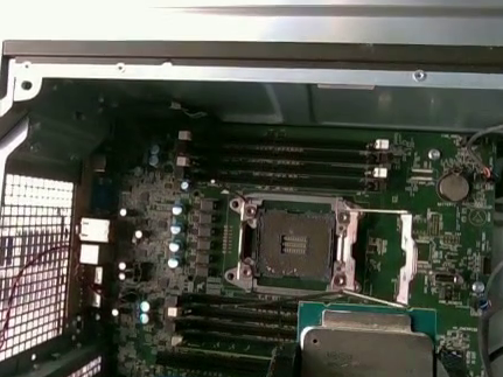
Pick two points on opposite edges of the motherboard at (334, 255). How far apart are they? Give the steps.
True size ≈ 28.5 cm
Endpoints: (114, 263), (491, 251)
Size in the image = sqrt((491 - 114)^2 + (263 - 251)^2) = 377 px
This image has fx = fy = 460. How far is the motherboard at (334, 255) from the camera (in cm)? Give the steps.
Depth = focal length * true size / size in the image = 460 * 28.5 / 377 = 34.8 cm
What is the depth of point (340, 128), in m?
0.351
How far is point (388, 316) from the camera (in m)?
0.159
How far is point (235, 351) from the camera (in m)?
0.351
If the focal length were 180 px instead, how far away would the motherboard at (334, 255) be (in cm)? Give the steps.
Depth = focal length * true size / size in the image = 180 * 28.5 / 377 = 13.6 cm
